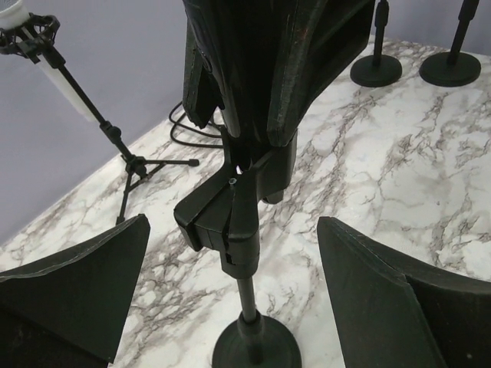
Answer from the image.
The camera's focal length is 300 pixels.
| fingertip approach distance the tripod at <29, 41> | 32.8 cm |
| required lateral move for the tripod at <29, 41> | left |
